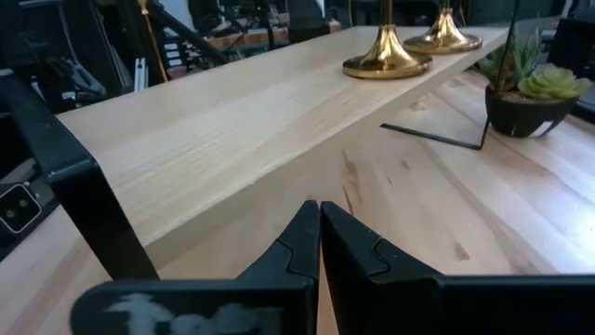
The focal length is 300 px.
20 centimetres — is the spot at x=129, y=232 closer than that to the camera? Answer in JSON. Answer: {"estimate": true}
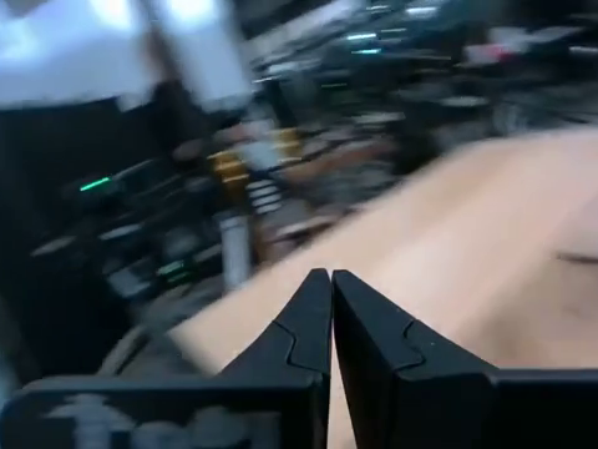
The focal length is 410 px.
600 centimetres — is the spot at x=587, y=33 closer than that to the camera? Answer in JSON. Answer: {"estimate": true}
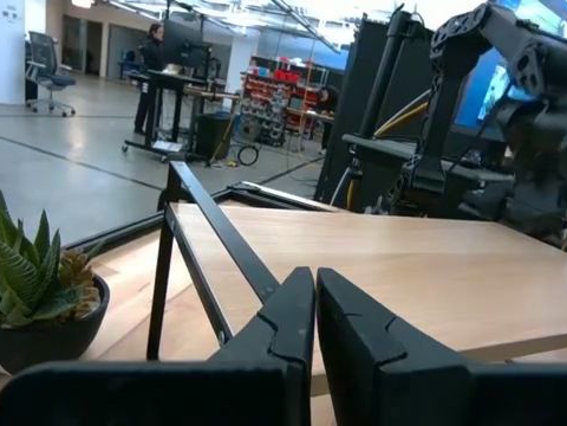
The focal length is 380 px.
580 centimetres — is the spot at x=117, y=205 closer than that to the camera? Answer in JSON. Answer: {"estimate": true}
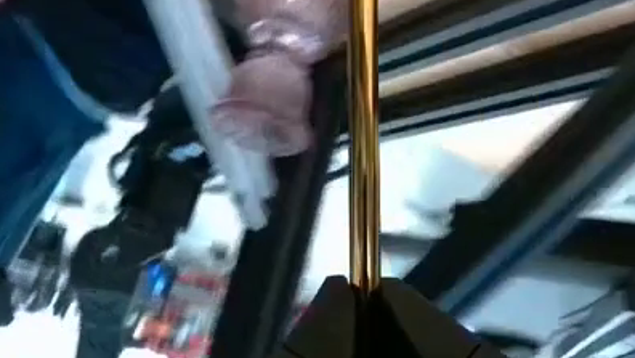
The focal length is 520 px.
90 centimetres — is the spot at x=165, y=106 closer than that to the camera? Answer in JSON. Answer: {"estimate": true}
